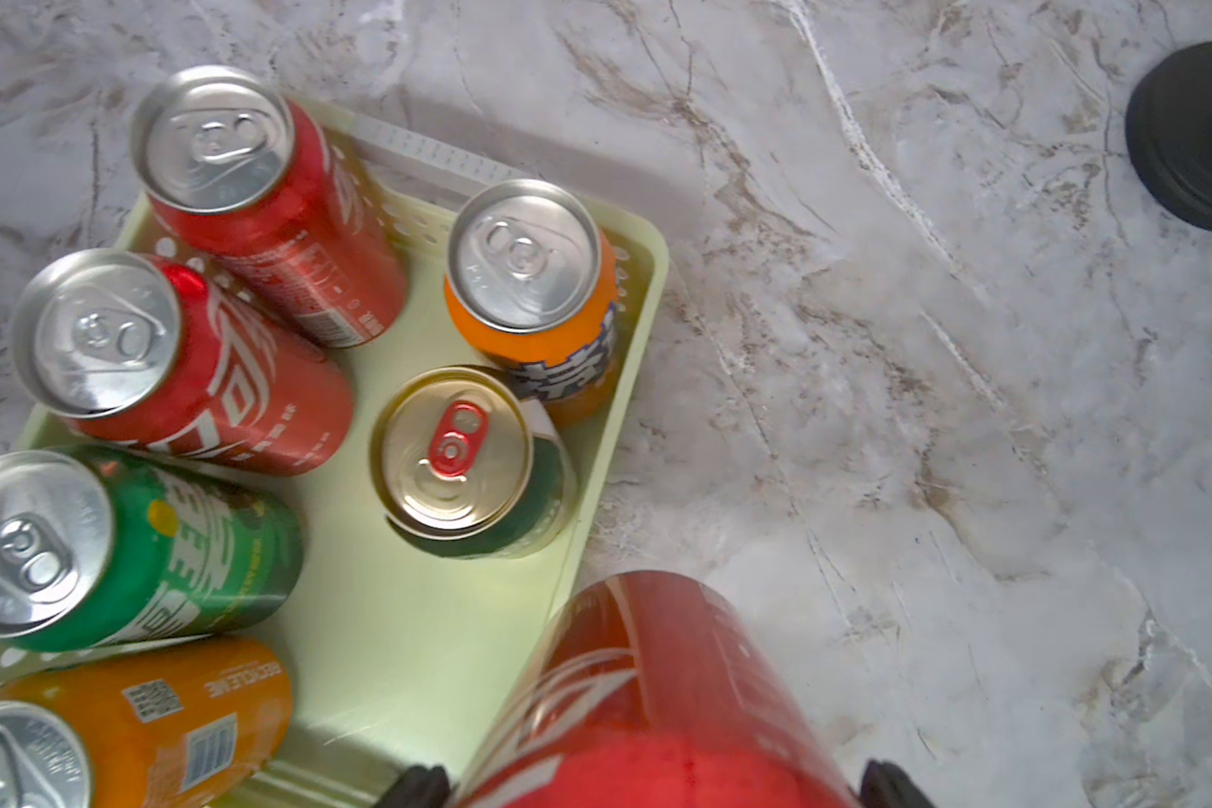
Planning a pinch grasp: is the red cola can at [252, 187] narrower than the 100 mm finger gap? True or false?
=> True.
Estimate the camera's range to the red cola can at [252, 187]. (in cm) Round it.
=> 21
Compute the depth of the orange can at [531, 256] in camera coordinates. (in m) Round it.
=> 0.21
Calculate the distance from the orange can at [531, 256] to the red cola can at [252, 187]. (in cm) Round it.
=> 10
